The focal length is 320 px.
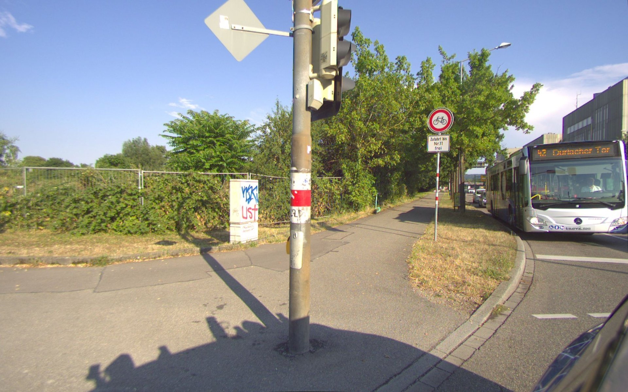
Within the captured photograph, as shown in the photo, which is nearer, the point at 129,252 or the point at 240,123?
the point at 129,252

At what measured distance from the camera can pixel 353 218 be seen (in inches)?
555

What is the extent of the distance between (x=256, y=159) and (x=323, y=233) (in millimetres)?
3862

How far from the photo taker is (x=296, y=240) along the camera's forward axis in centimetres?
849

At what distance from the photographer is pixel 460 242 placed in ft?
28.1

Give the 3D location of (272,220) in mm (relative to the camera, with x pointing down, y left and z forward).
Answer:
(1104, 1527, 13364)

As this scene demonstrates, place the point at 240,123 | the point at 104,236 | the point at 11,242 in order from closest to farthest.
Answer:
the point at 11,242 < the point at 104,236 < the point at 240,123

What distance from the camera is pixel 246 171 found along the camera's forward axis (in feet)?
37.6

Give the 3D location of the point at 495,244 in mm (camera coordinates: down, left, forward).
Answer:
(1254, -4641, 8105)

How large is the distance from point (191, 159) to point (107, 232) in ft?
12.0

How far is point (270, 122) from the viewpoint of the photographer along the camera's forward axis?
13148 mm

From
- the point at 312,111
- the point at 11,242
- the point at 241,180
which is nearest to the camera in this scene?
the point at 312,111

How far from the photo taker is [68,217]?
33.1ft

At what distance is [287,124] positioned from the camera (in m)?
13.4

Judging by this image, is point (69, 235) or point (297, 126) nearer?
point (69, 235)

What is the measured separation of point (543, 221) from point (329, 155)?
45.7 feet

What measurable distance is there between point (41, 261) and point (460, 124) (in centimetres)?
1622

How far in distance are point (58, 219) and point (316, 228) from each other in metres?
8.08

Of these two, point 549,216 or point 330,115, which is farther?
point 549,216

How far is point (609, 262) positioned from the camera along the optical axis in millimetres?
6685

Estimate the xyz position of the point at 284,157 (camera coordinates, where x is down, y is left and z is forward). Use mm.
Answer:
(-1459, 1110, 14033)

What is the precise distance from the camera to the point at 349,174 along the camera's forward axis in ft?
58.6

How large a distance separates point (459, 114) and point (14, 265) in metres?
16.3
